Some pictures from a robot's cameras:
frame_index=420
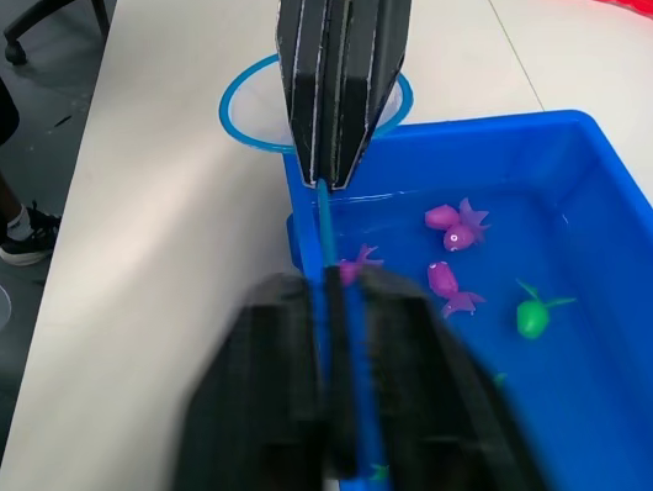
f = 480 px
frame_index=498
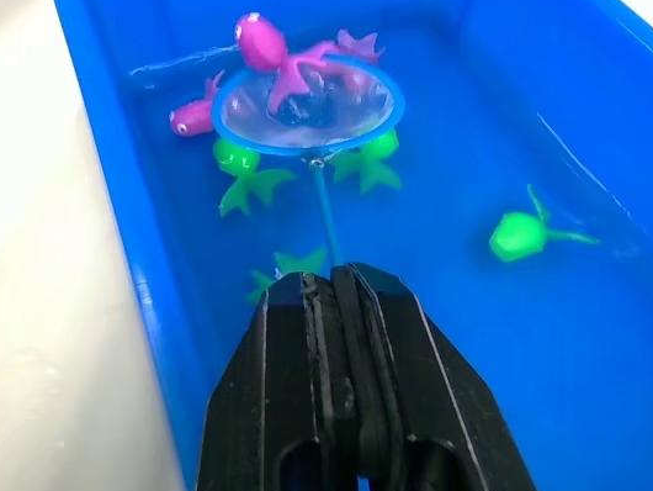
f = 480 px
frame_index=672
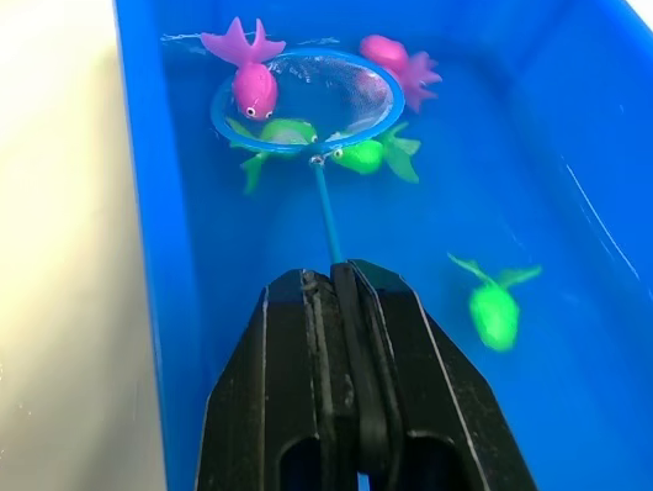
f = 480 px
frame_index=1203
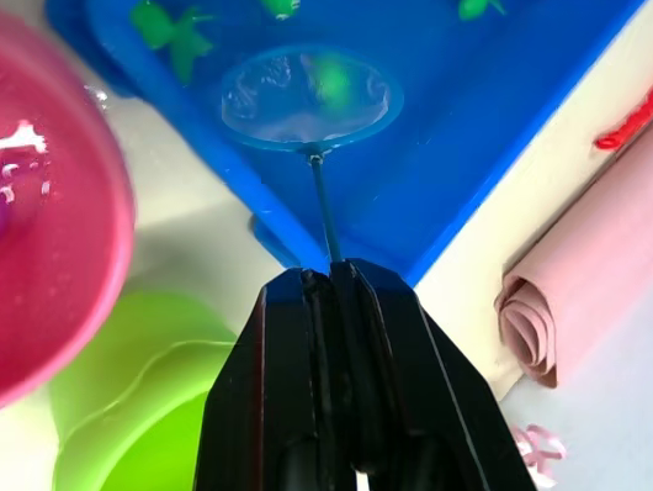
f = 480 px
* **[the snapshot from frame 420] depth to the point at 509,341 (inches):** 10.9
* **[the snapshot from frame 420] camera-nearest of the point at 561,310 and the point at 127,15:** point at 561,310
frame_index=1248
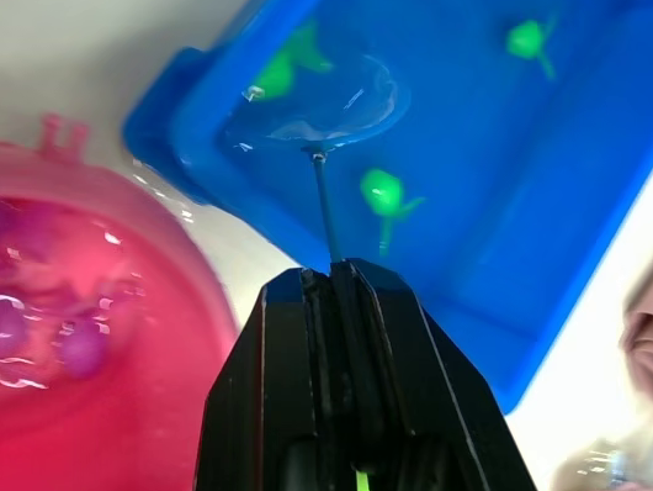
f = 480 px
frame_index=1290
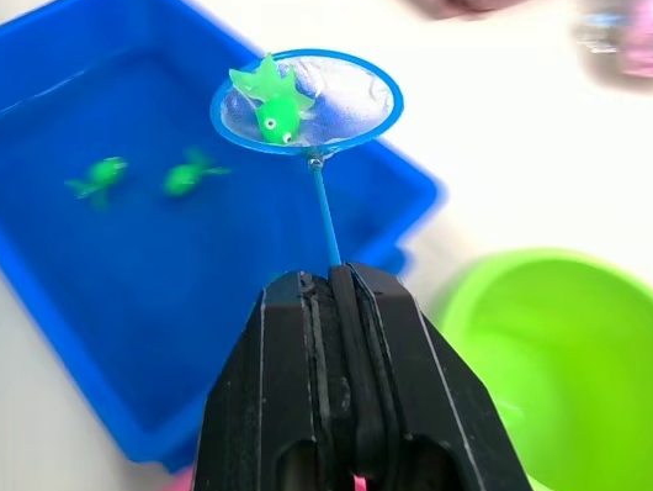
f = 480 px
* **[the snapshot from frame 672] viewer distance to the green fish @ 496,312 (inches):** 6.6
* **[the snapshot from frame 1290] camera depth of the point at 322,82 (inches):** 7.9
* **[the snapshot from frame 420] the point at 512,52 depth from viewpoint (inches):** 17.5
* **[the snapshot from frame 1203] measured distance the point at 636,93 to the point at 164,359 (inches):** 19.0
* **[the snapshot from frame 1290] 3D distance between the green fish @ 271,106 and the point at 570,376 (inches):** 7.7
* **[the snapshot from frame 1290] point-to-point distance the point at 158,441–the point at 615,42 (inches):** 17.5
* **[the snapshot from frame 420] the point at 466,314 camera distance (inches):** 11.1
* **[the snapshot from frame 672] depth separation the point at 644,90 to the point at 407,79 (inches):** 1.4
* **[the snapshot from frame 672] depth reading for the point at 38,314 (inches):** 6.4
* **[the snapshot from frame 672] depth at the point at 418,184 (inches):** 8.2
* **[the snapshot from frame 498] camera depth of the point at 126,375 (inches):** 6.9
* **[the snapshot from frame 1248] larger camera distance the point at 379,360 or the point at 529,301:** point at 529,301
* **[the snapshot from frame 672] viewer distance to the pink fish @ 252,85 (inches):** 7.0
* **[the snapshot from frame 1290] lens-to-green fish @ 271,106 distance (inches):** 7.5
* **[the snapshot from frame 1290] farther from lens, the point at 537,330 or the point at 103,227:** point at 103,227
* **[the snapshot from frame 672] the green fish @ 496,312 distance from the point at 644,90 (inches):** 4.1
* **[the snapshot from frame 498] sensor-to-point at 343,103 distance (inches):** 7.3
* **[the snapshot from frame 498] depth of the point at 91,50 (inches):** 6.5
